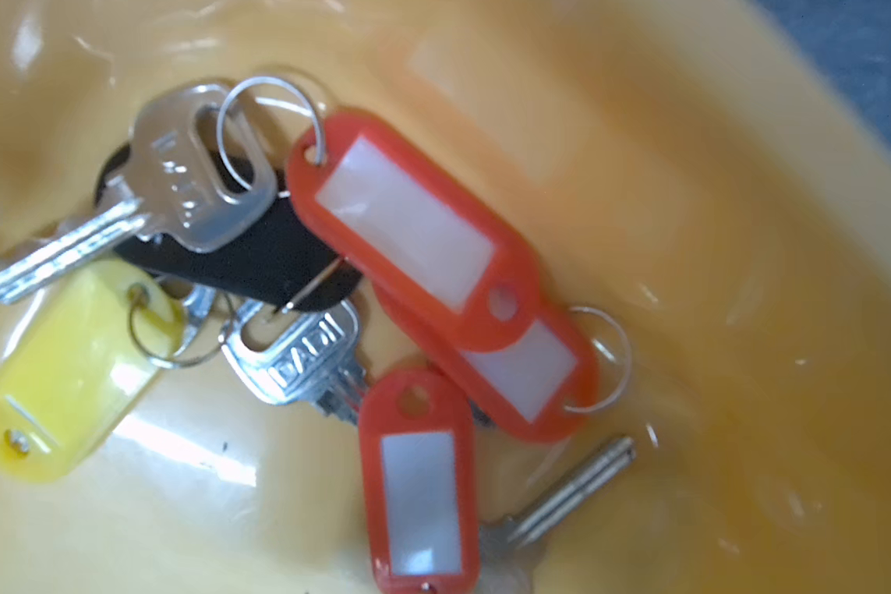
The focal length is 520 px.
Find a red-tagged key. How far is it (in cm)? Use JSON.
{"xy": [415, 408], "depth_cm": 9.8}
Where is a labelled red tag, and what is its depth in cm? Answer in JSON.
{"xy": [535, 376], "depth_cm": 9.4}
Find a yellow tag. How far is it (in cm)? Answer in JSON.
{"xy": [67, 386], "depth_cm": 9.9}
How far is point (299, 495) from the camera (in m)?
0.107
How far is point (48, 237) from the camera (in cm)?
9.2
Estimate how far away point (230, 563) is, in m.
0.110
